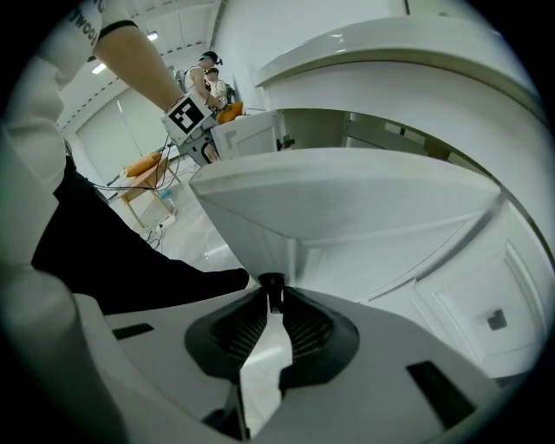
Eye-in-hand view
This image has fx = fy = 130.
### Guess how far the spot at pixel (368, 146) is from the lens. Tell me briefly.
The spot at pixel (368, 146) has a depth from the camera of 51.8 cm.

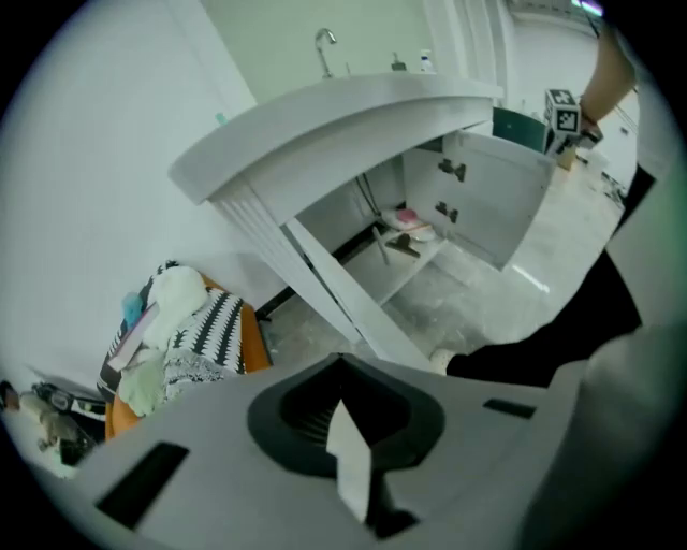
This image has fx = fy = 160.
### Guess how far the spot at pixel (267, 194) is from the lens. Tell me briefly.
The spot at pixel (267, 194) has a depth from the camera of 19.6 cm.

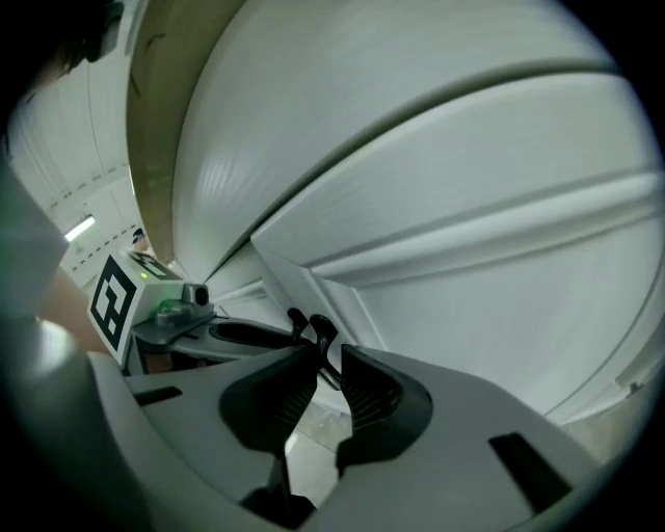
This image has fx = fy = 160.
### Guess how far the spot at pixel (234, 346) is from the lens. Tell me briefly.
The spot at pixel (234, 346) has a depth from the camera of 9.2 cm.

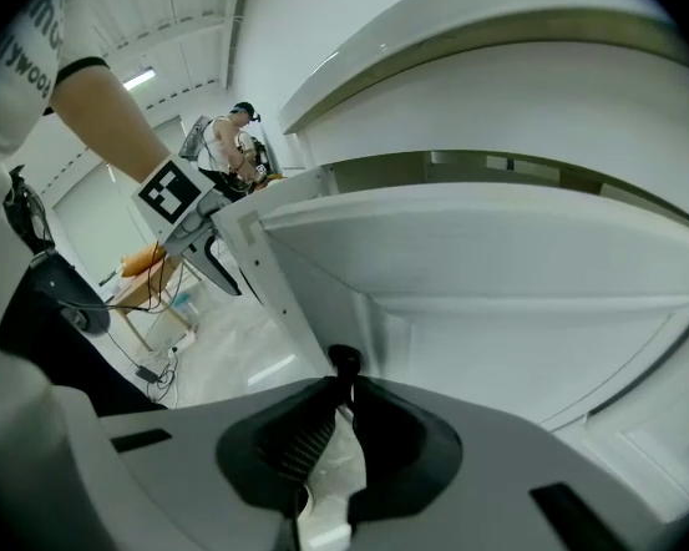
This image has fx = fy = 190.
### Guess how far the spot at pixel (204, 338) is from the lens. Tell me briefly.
The spot at pixel (204, 338) has a depth from the camera of 102.2 cm.

